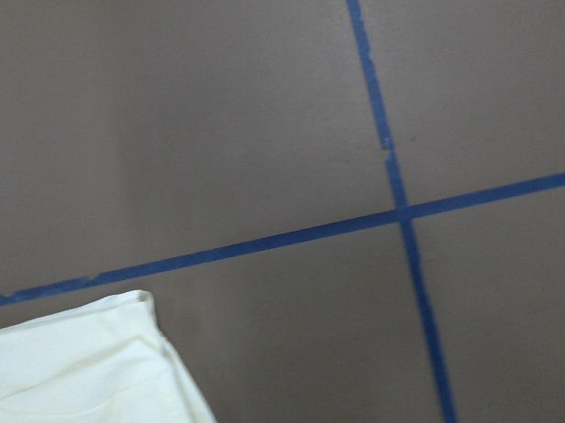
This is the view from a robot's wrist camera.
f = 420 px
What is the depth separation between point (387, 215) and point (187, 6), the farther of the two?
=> Roughly 0.059 m
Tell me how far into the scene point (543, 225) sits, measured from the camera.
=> Roughly 0.314 m
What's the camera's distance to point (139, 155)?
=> Roughly 0.372 m
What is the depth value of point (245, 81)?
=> Roughly 0.368 m
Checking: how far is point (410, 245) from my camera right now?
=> Roughly 0.325 m
